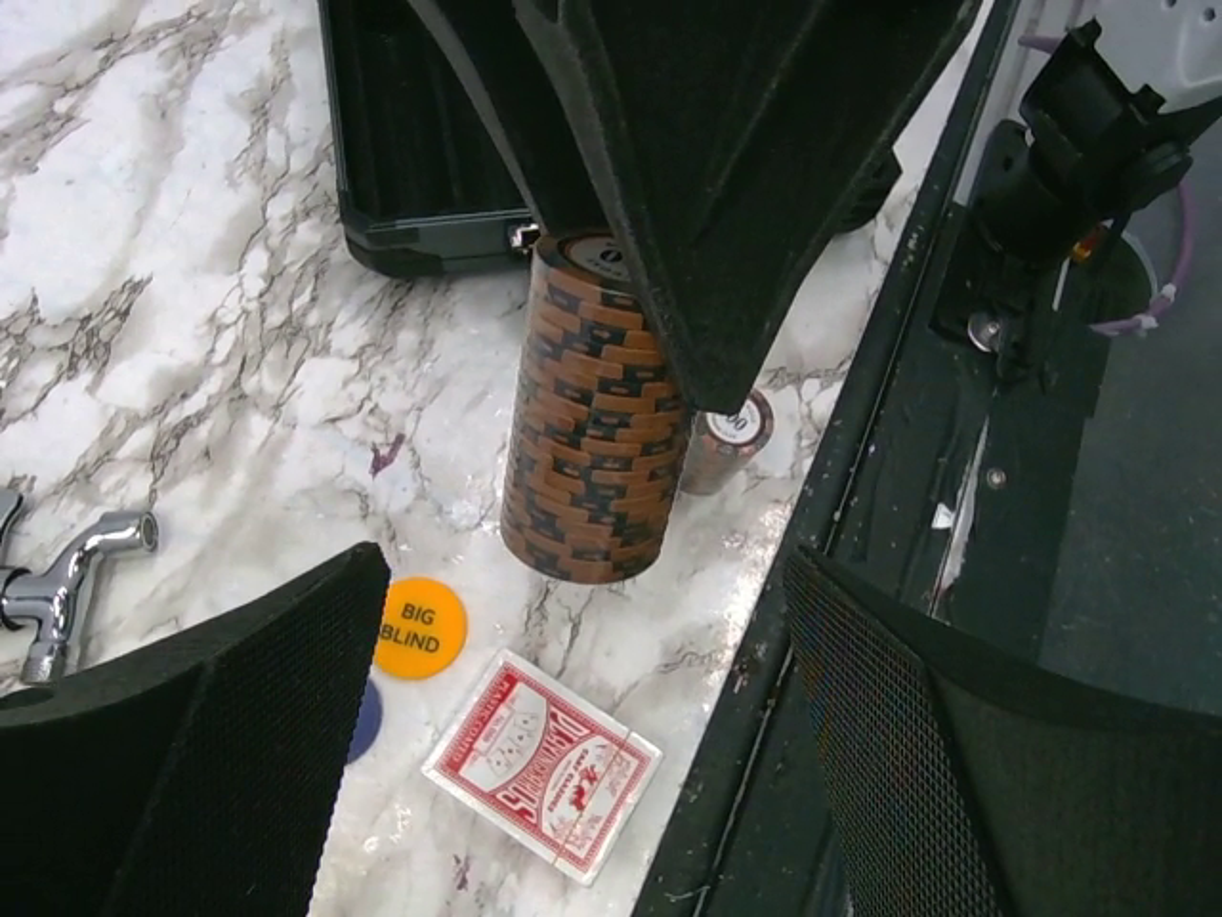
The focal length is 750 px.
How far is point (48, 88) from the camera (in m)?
0.447
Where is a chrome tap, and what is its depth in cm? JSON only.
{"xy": [52, 600], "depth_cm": 32.4}
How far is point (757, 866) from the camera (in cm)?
34.8
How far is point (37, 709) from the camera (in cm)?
7.1
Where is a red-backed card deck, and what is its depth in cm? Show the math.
Location: (531, 755)
Opposite edges: (462, 711), (625, 820)
Apparent size = sqrt((625 - 462)^2 + (820 - 711)^2) = 196 px
True size ≈ 8.7 cm
Distance = focal length * true size / apparent size = 750 * 8.7 / 196 = 33.3 cm
